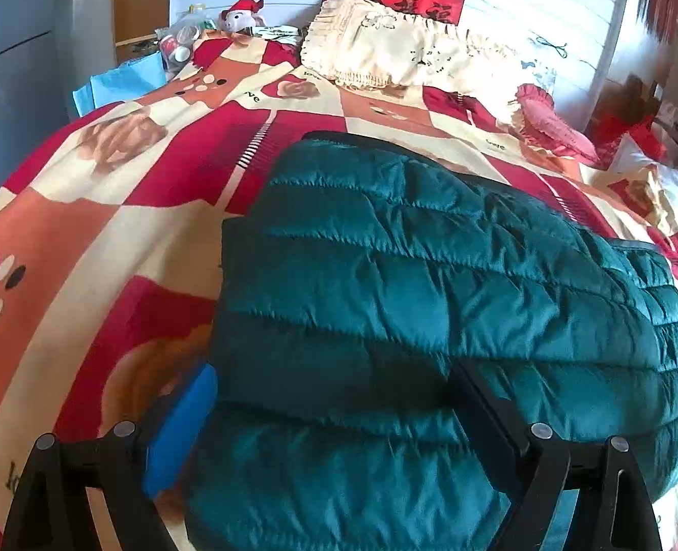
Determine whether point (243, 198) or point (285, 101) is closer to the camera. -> point (243, 198)
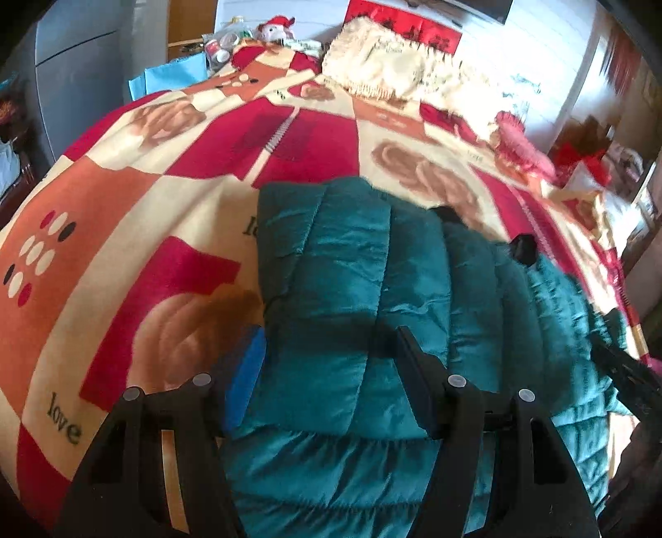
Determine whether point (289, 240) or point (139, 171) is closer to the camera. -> point (289, 240)
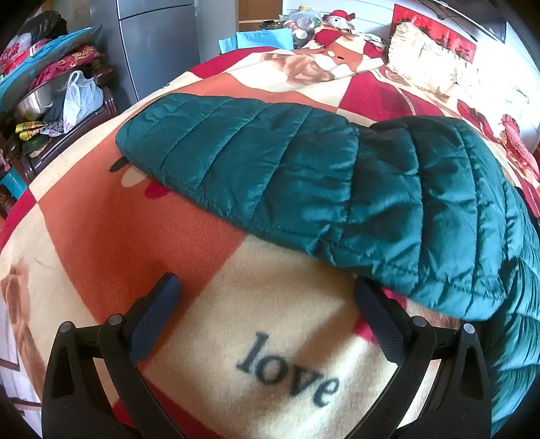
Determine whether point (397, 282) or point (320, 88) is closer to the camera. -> point (397, 282)
